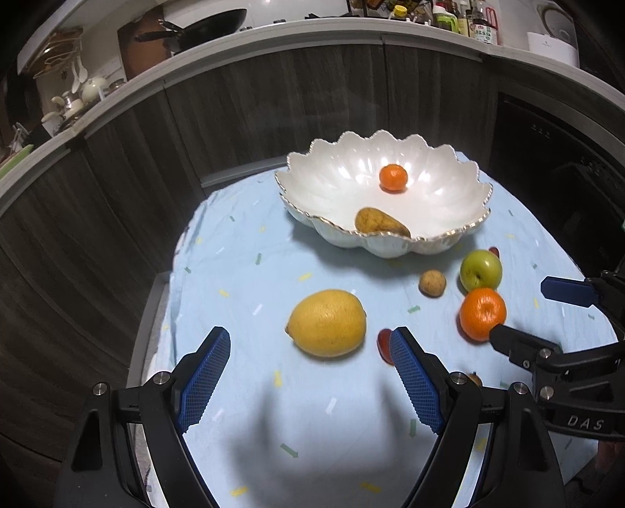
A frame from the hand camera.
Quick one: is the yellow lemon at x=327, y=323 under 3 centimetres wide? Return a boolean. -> False
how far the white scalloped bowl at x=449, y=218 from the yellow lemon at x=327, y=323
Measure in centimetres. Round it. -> Around 23 centimetres.
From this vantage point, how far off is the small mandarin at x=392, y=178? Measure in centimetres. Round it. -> The camera is 32 centimetres from the small mandarin at x=392, y=178.
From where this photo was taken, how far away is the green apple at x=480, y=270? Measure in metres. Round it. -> I'd estimate 0.19 metres.
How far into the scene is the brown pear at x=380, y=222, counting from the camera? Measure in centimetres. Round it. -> The camera is 23 centimetres from the brown pear at x=380, y=222.
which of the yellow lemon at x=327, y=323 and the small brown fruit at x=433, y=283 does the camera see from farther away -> The small brown fruit, I'd say.
